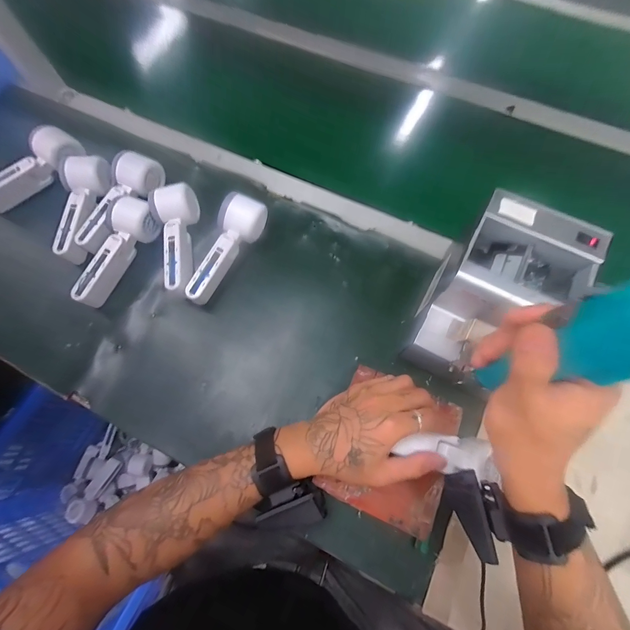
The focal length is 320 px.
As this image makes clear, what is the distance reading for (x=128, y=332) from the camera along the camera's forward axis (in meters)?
0.43

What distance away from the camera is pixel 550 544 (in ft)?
0.75

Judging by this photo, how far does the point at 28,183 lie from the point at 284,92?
1.785 ft

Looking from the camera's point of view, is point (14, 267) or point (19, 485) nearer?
point (14, 267)

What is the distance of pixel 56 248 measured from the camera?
0.43 m

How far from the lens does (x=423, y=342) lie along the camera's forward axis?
0.36 metres

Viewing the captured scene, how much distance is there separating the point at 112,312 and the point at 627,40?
110.2 cm

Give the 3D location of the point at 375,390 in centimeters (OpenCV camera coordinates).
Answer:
(6.4, 7.9, 33.8)

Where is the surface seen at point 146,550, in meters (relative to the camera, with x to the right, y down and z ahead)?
(-0.155, 0.217, 0.297)

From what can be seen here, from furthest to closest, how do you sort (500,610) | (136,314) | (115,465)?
(115,465) → (136,314) → (500,610)

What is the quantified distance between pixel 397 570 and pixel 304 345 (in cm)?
27.4

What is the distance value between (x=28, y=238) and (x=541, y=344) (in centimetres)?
74.3

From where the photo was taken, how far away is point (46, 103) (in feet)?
1.59

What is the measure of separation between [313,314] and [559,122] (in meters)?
0.57

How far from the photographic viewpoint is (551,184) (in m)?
0.55

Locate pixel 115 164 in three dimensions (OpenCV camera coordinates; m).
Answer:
(-0.287, -0.217, 0.465)

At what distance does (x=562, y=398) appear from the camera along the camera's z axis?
21.0 centimetres

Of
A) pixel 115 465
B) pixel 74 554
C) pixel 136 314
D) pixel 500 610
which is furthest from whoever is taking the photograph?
pixel 115 465

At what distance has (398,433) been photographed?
30.4 cm

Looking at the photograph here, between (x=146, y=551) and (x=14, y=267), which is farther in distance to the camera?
(x=14, y=267)

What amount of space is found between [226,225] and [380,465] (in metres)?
0.36

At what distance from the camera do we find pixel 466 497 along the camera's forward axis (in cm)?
27.8

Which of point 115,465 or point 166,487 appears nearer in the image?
point 166,487
